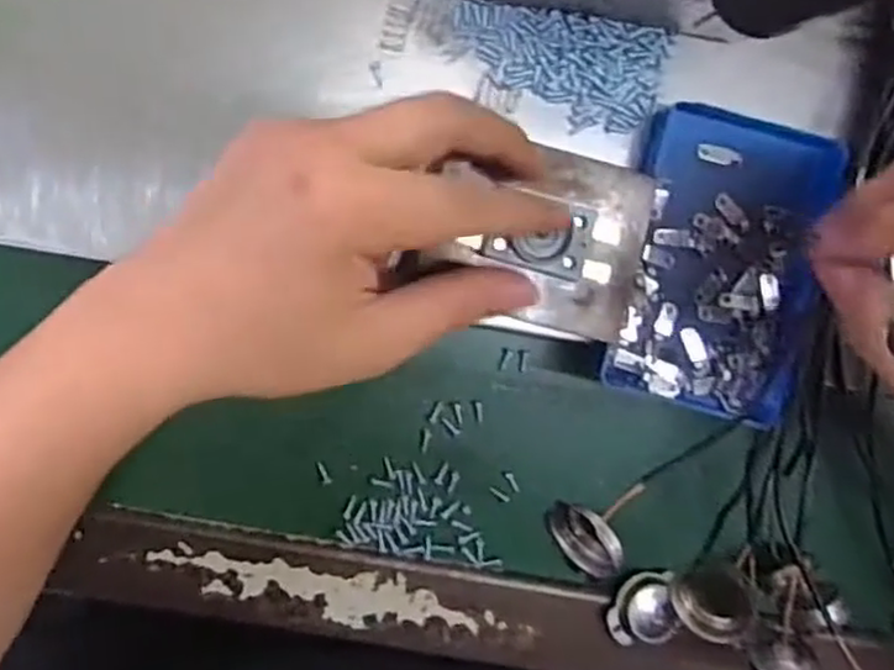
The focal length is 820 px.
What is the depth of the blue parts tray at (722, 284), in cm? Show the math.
Edges: (752, 118), (686, 408)
Real size: about 11.7 cm
Size in the image = sqrt((752 - 686)^2 + (408 - 118)^2) = 297 px
Distance from the camera = focal length * real size / size in the image = 820 * 11.7 / 297 = 32.3 cm
